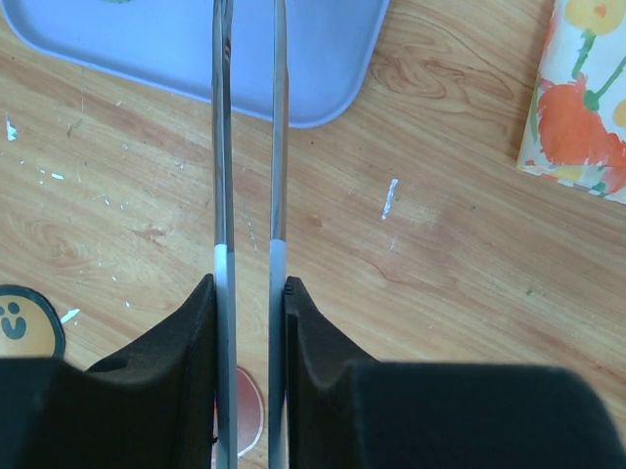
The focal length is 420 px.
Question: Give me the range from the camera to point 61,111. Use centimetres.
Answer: 25.7

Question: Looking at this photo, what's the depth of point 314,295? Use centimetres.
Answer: 28.4

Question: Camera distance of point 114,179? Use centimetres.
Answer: 26.7

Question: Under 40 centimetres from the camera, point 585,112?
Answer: Yes

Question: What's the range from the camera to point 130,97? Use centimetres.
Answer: 25.4

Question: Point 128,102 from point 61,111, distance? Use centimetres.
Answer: 4.7

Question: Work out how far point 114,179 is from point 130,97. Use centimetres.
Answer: 5.4

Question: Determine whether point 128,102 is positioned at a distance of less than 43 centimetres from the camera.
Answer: Yes

